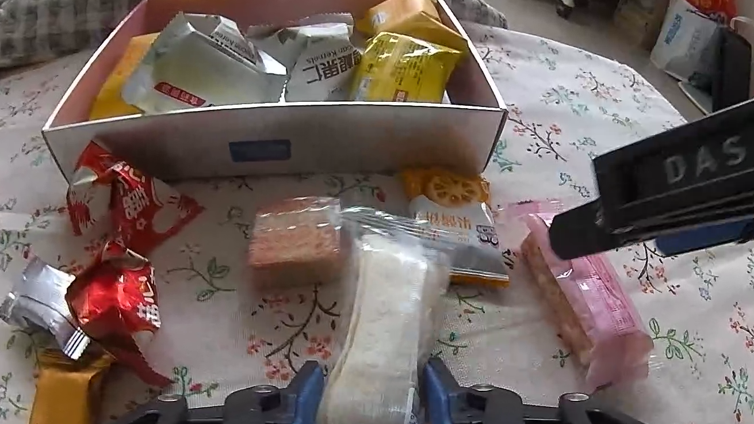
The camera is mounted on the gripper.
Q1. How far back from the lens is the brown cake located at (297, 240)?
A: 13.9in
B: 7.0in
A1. B

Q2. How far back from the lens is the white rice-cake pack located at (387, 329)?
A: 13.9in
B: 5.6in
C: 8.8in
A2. B

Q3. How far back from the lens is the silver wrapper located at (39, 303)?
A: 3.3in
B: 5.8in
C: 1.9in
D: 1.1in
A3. B

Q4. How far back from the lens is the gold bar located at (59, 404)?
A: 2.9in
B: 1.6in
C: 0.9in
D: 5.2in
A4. D

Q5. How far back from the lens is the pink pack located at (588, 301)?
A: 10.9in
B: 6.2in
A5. B

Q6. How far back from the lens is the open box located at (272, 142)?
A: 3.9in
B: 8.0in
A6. B

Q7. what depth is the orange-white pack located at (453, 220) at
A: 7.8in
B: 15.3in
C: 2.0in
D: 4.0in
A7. A

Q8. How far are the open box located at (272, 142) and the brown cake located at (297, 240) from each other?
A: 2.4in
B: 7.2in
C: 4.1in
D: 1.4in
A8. A

